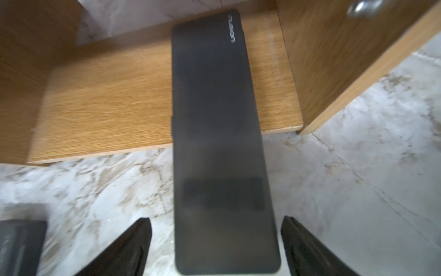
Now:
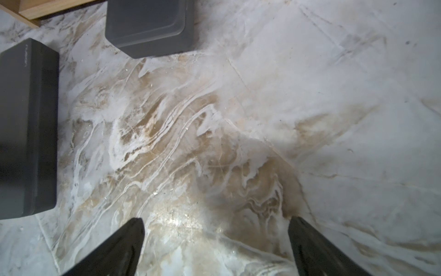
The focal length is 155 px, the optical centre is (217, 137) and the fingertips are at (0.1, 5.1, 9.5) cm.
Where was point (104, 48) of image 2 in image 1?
[139, 207]
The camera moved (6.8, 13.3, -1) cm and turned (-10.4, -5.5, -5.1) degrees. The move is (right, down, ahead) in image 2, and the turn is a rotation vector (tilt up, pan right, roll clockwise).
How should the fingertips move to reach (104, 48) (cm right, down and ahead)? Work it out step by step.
Match in image 1: (139, 207)
Lens distortion: small, but non-square pixels can throw off triangulation
Depth ≈ 19.0 cm
Right of the camera ≈ -13.9 cm
Down from the camera ≈ -10.2 cm
From the fingertips = (right, down, depth) − fingertips = (-13.9, -10.2, 19.0) − (0.1, 5.1, 9.5) = (-14.0, -15.3, 9.5) cm
Between the fingers? no
